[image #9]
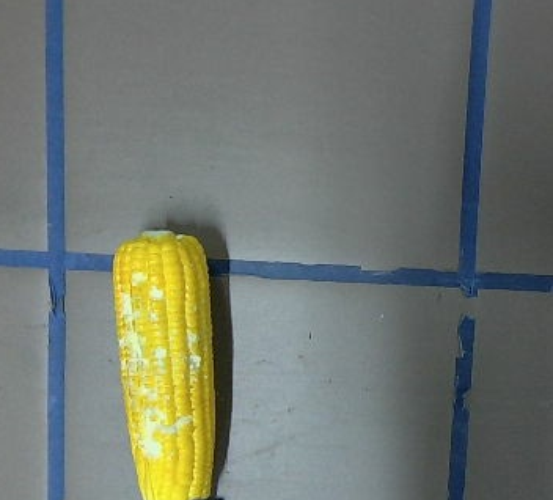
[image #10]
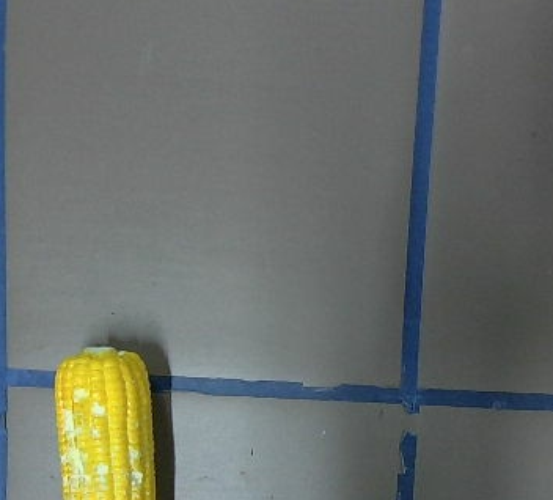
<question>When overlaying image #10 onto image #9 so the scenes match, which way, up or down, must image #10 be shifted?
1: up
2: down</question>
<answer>1</answer>
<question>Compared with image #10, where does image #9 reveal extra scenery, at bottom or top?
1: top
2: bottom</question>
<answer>2</answer>
